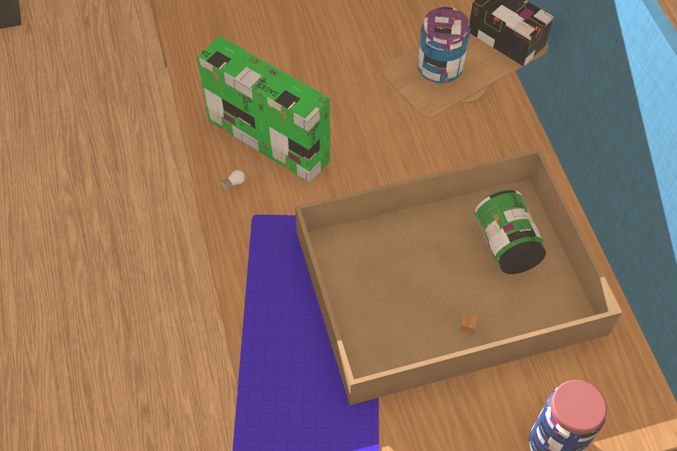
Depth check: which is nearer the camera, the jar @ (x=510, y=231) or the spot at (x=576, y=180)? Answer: the jar @ (x=510, y=231)
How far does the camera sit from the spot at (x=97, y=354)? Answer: approx. 1.97m
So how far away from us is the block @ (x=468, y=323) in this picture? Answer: approx. 1.32m
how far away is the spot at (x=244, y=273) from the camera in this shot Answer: approx. 1.40m
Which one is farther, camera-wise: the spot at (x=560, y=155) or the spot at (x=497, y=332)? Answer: the spot at (x=560, y=155)
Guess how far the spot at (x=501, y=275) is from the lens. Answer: approx. 1.39m
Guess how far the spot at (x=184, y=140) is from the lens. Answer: approx. 1.53m
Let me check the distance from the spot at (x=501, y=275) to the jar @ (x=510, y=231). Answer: approx. 0.08m
